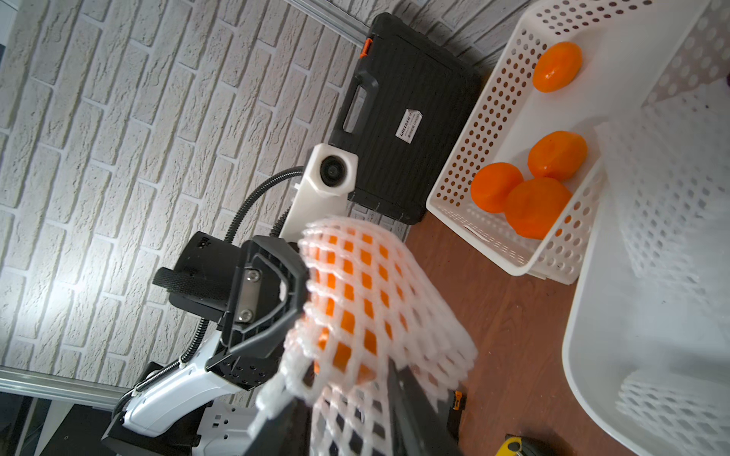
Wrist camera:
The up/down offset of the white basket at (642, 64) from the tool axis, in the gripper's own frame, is 10.9 centimetres up.
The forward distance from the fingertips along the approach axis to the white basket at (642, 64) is 27.5 centimetres.
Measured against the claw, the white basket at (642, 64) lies right.
